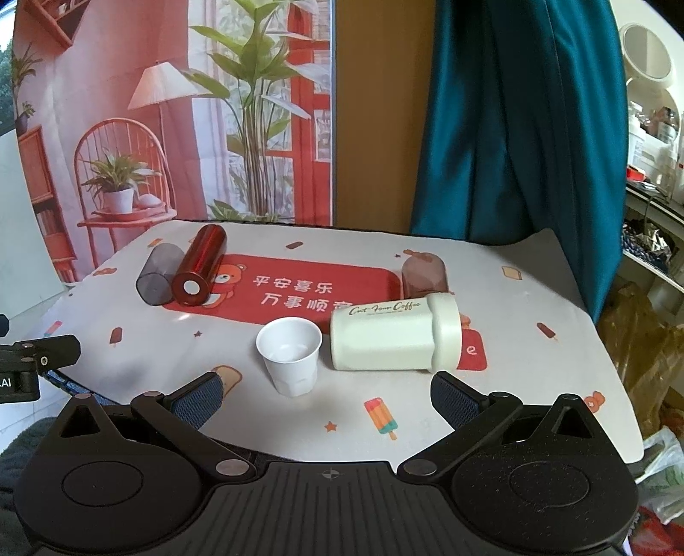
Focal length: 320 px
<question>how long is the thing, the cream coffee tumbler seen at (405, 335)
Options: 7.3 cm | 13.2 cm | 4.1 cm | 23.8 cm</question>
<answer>13.2 cm</answer>
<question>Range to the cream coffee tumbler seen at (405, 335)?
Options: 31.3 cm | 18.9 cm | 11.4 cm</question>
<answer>31.3 cm</answer>
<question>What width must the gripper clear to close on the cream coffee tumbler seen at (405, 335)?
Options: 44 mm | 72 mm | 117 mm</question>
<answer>72 mm</answer>
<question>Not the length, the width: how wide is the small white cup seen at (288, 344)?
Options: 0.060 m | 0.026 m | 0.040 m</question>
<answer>0.060 m</answer>
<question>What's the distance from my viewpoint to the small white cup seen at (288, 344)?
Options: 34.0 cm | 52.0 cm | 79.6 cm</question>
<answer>34.0 cm</answer>
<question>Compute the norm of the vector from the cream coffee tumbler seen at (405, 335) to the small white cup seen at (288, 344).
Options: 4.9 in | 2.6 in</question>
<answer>4.9 in</answer>
